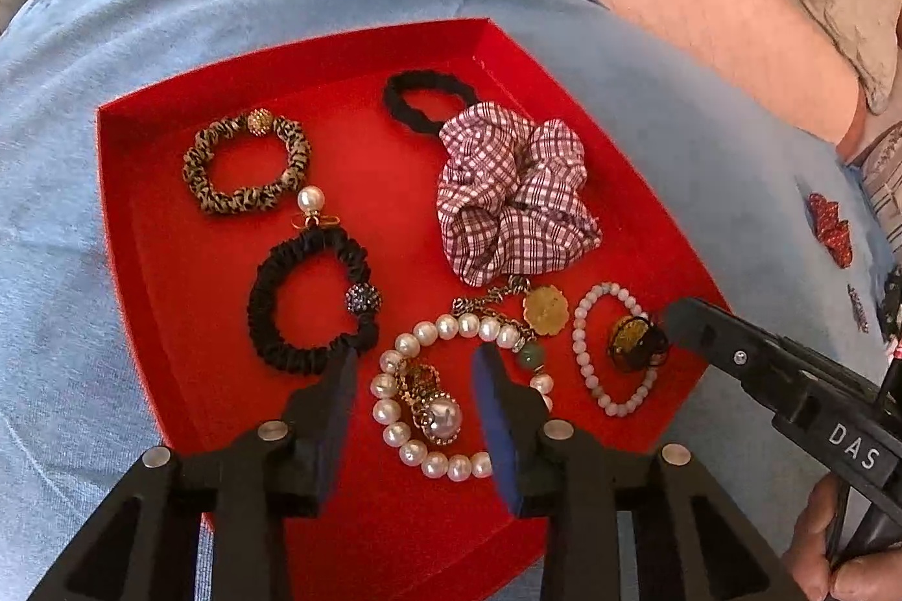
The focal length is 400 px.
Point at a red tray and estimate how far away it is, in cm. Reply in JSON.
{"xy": [209, 396], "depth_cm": 12.4}
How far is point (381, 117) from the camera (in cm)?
20.4
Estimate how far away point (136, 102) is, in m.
0.142
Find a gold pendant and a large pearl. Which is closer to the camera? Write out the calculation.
Gold pendant: pixel (545, 310), depth ≈ 17.0 cm
Large pearl: pixel (435, 412), depth ≈ 13.2 cm
Depths: 13.2 < 17.0
Closer: large pearl
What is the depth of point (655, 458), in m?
0.066
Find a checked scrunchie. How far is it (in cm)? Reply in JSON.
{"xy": [514, 194], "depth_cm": 16.9}
